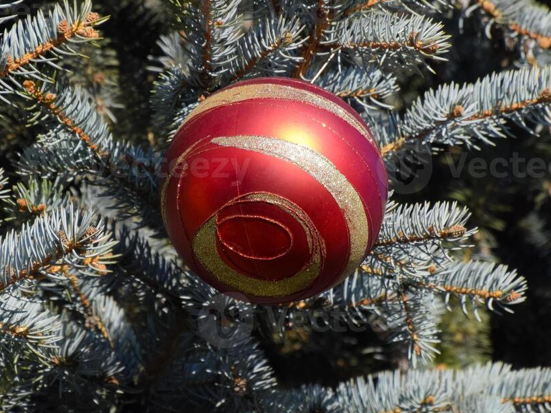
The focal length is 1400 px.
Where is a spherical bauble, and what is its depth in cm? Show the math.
Pixel: (274, 191)
Endpoints: (167, 155), (379, 224)
Size in the image = sqrt((379 - 167)**2 + (224 - 155)**2) = 223 px
Actual size ~ 9.9 cm
Distance from the camera = focal length * actual size / size in the image = 1400 * 9.9 / 223 = 62.2 cm
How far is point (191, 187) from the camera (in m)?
0.622
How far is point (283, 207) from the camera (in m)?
0.611
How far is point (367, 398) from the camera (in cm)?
74.0
